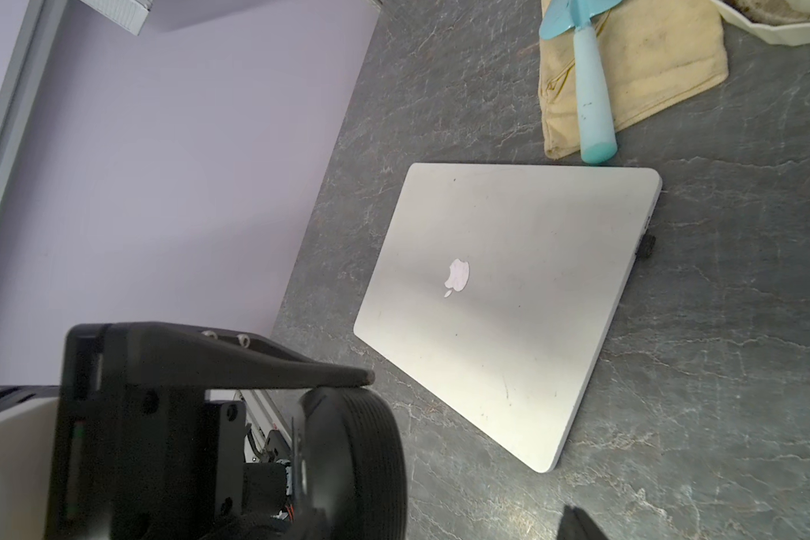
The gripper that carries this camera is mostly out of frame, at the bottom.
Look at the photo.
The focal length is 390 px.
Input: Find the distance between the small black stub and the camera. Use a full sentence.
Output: The z-distance from the camera to the small black stub is 26.3 centimeters.
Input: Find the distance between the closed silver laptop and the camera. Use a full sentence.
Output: The z-distance from the camera to the closed silver laptop is 33.1 centimeters.
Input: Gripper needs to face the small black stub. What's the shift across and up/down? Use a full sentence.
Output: To line the gripper up with the small black stub, it should move 13.9 centimeters right and 0.8 centimeters up.
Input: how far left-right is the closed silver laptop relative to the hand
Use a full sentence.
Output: The side offset from the fingertips to the closed silver laptop works out to 5.0 centimeters right.
